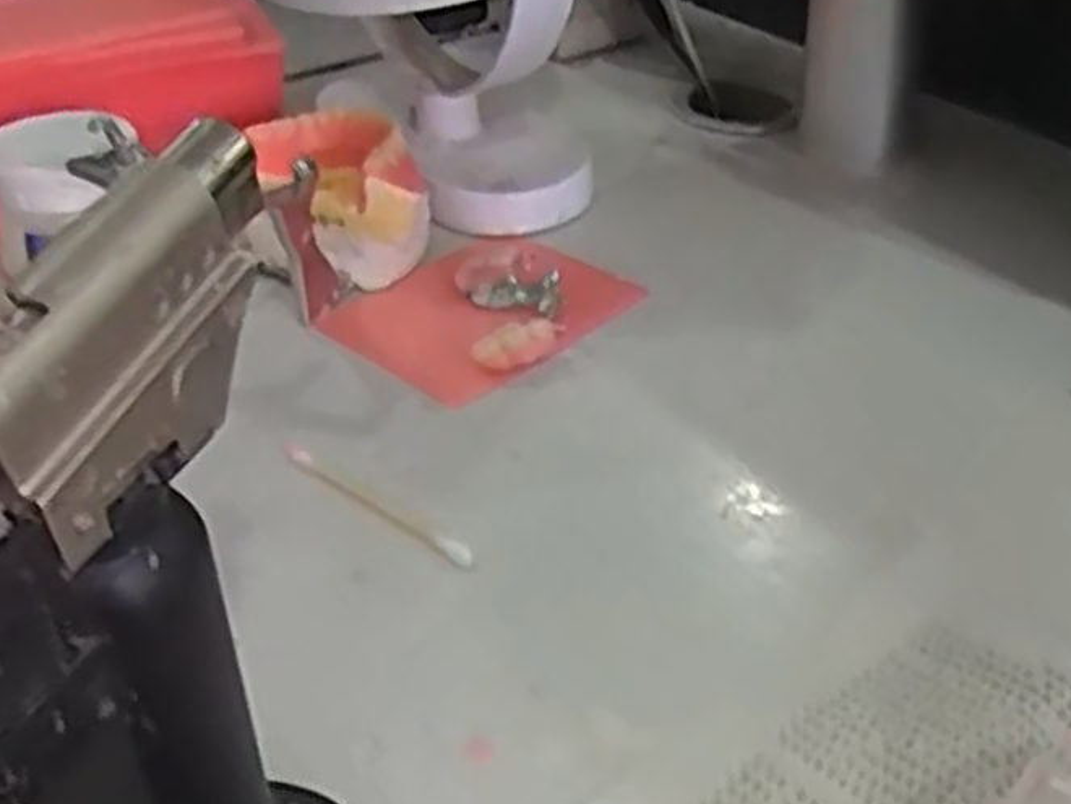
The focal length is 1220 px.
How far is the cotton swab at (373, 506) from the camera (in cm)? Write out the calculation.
Edge pixels: (290, 447), (474, 564)
Real size: about 5.9 cm
Size in pixels = sqrt((474 - 290)^2 + (564 - 447)^2) = 218 px
Distance = focal length * real size / size in pixels = 1220 * 5.9 / 218 = 33.0 cm
